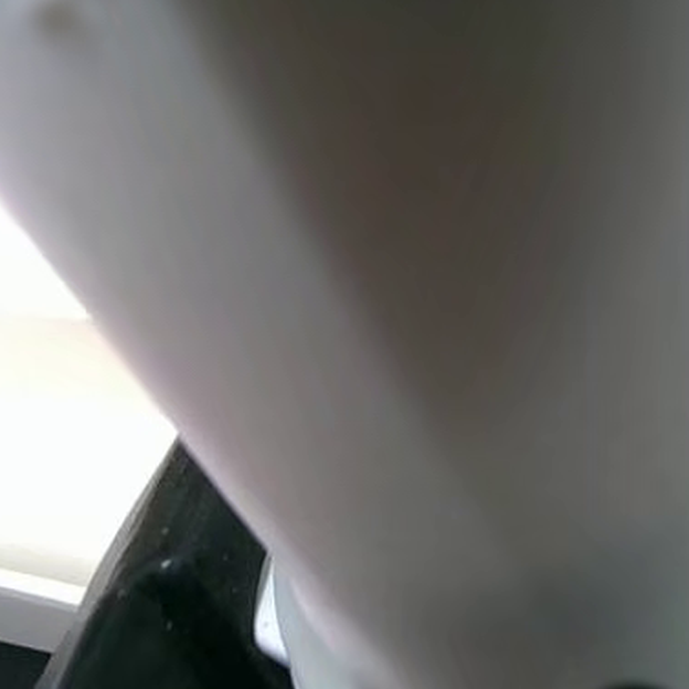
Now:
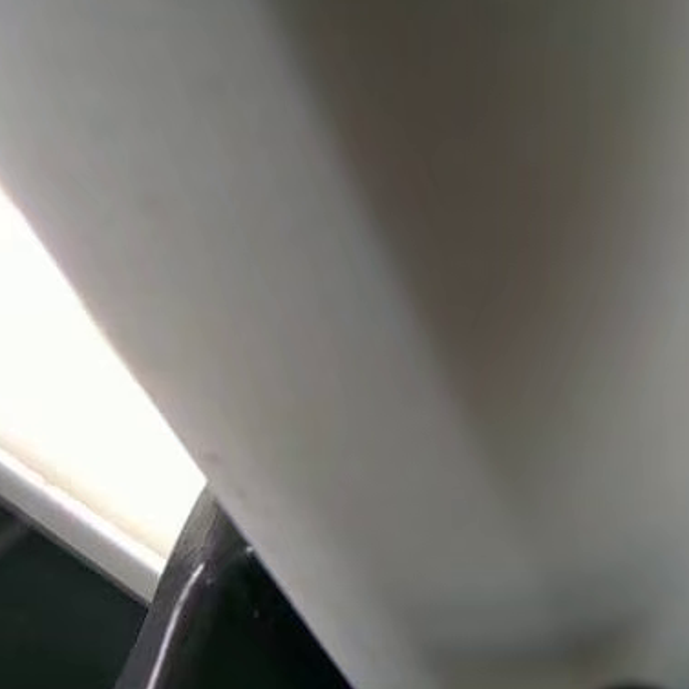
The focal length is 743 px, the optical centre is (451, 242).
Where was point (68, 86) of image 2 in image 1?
out of view
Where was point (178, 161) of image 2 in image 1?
out of view
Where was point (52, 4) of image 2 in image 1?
out of view
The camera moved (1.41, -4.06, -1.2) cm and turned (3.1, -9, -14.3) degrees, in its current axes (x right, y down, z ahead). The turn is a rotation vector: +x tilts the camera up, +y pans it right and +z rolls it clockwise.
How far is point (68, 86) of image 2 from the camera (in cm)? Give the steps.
In image 1: out of view, so can't triangulate
Estimated depth ≈ 4.4 cm
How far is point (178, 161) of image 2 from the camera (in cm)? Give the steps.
In image 1: out of view, so can't triangulate
Estimated depth ≈ 4.5 cm
